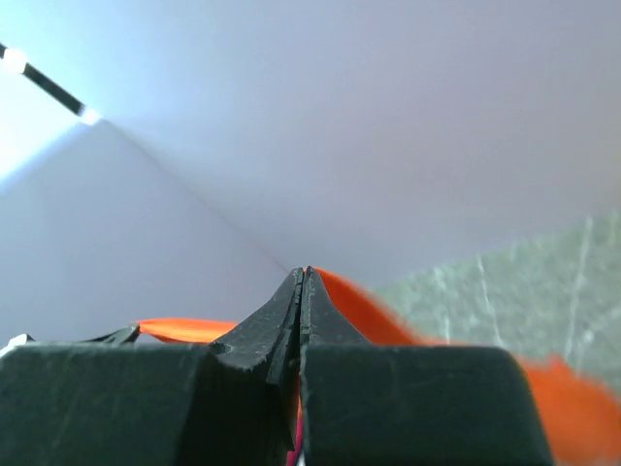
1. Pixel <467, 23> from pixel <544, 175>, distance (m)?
~0.333 m
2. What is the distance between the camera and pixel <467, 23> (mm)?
Somewhere near 598 mm.
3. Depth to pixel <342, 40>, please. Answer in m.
0.681 m from the camera.
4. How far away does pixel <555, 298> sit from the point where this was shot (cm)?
70.7 cm.
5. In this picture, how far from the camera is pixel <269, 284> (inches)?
47.5 in.
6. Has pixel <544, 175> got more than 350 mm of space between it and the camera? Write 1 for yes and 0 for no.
1
